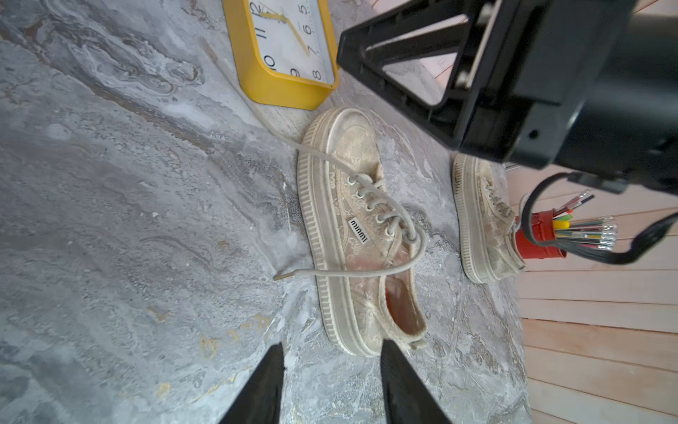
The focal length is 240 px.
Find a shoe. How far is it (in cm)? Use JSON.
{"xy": [493, 261], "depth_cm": 40.8}
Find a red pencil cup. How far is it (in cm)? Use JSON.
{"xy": [533, 252], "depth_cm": 48.1}
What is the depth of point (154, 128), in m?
0.184
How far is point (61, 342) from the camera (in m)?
0.137
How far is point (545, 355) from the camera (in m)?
0.591
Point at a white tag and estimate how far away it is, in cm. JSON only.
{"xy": [354, 223], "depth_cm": 22.0}
